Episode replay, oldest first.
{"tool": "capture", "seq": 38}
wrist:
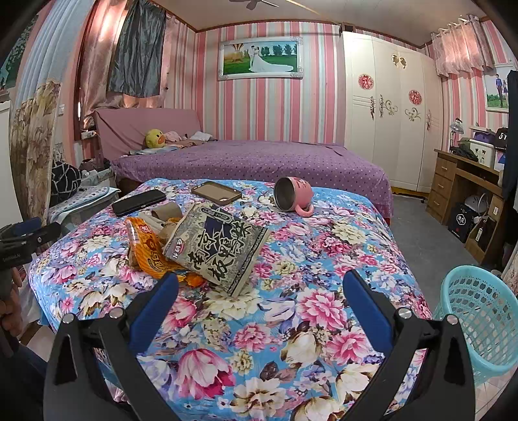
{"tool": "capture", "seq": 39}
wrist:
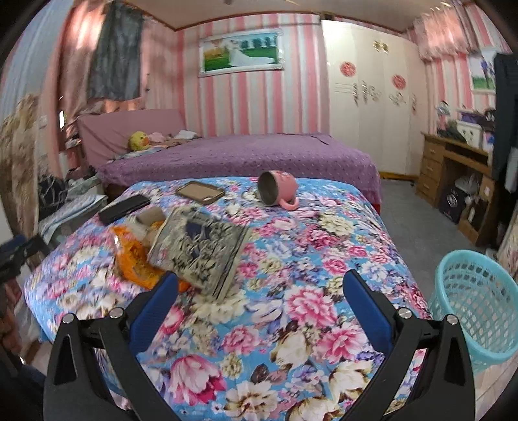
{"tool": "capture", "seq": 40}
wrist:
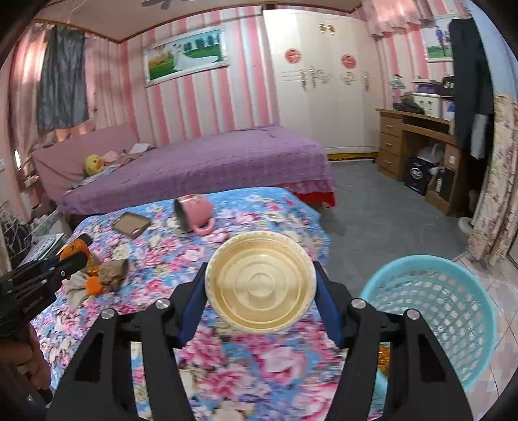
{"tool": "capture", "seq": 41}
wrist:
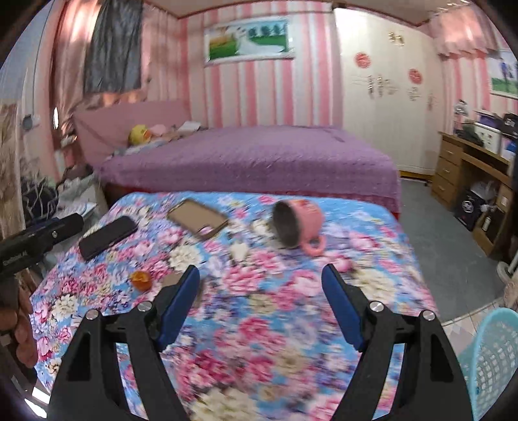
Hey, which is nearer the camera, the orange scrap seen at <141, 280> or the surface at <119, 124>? orange scrap seen at <141, 280>
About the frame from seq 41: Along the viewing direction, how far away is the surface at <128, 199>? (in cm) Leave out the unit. 50.5
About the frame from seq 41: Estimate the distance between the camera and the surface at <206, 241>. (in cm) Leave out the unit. 34.4
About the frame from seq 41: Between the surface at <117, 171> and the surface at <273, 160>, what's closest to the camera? surface at <273, 160>
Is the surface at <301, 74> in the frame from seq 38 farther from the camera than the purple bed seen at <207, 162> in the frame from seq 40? yes
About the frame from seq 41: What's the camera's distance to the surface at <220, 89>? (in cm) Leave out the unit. 247.6
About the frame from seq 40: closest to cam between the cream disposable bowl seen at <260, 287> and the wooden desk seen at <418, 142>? cream disposable bowl
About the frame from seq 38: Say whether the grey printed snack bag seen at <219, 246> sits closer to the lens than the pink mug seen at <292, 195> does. yes
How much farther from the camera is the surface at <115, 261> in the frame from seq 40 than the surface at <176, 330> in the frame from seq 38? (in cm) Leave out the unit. 13.4
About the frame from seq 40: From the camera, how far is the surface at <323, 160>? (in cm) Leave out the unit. 104.1
